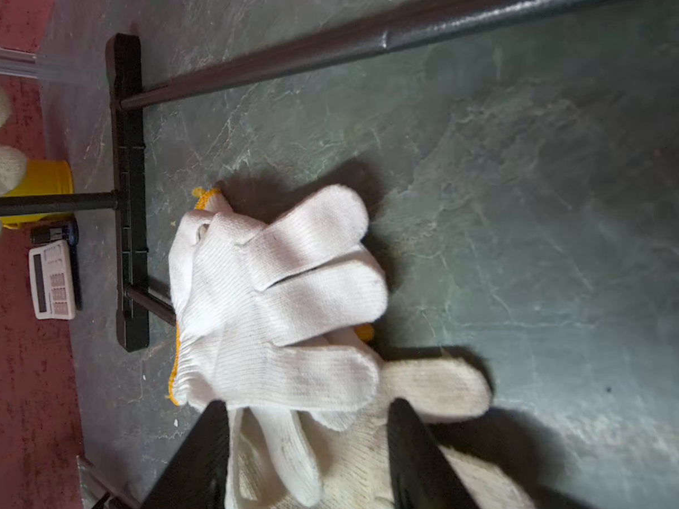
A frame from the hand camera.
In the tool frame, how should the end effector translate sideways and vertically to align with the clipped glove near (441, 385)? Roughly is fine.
right: 60 millimeters, down: 55 millimeters
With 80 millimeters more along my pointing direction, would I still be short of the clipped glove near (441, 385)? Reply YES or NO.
NO
